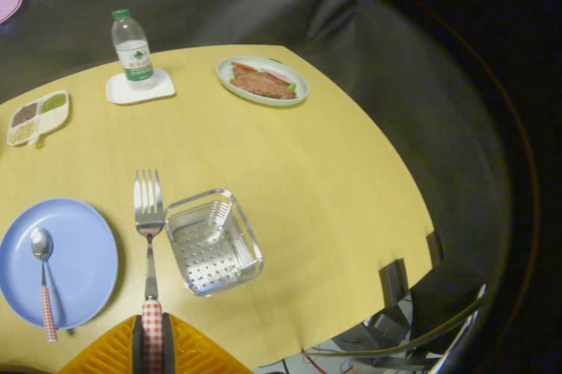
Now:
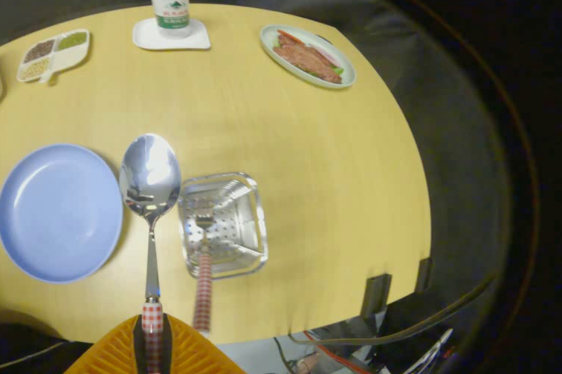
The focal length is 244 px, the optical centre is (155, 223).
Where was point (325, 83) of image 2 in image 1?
[282, 101]
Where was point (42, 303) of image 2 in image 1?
[49, 356]
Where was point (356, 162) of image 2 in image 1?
[331, 167]
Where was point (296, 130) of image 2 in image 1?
[267, 153]
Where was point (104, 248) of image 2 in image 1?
[103, 293]
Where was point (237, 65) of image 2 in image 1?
[201, 107]
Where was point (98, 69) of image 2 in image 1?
[80, 128]
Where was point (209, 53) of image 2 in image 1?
[175, 99]
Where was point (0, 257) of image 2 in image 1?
[3, 312]
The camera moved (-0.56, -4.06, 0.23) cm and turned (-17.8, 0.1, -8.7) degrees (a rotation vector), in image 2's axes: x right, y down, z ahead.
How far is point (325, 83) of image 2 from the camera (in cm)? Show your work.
Same point in image 1: (282, 101)
Lens distortion: too large to triangulate
Depth ≈ 26.4 cm
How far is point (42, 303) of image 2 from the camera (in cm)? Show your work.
Same point in image 1: (49, 356)
Lens distortion: too large to triangulate
Depth ≈ 32.7 cm
